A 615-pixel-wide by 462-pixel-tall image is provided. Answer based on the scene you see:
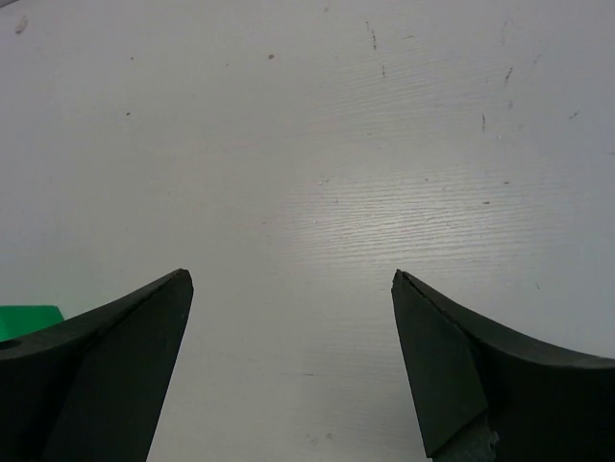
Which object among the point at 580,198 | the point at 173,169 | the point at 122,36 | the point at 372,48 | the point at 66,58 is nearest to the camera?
the point at 580,198

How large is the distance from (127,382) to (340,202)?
274mm

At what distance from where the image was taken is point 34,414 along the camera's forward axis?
65 mm

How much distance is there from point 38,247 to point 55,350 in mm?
529

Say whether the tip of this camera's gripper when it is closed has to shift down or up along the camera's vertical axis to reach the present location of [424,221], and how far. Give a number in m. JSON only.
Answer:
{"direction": "up", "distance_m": 0.029}

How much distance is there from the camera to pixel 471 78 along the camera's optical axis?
0.323 metres

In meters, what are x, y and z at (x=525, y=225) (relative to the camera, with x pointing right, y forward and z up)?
(0.169, 0.291, 0.009)

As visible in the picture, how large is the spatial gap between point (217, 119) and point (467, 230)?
28.6 cm

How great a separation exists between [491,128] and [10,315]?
0.518 meters

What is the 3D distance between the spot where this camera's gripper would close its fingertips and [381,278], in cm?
19.1

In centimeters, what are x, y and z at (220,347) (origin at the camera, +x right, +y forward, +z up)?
(-8.7, 37.5, -11.1)

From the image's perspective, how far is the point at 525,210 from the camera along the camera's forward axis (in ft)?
0.960

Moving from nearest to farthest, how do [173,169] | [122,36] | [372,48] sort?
1. [372,48]
2. [173,169]
3. [122,36]

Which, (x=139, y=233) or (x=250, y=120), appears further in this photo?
(x=139, y=233)

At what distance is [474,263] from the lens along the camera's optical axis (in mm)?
301

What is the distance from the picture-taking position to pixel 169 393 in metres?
0.390

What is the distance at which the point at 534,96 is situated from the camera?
0.992ft

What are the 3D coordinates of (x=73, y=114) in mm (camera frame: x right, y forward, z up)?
(-322, 512, 169)

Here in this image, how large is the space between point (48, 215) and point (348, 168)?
416 mm

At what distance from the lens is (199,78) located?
1.436 ft

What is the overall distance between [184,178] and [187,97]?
9.9 centimetres

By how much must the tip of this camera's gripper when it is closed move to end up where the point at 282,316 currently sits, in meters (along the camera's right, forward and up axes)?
(-0.018, 0.206, -0.058)

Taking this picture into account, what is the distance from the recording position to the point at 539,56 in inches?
12.04

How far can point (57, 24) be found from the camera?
21.91 inches

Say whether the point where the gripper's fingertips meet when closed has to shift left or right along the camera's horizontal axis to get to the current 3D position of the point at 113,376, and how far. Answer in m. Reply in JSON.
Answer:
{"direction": "left", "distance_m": 0.041}

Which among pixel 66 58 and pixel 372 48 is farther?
pixel 66 58
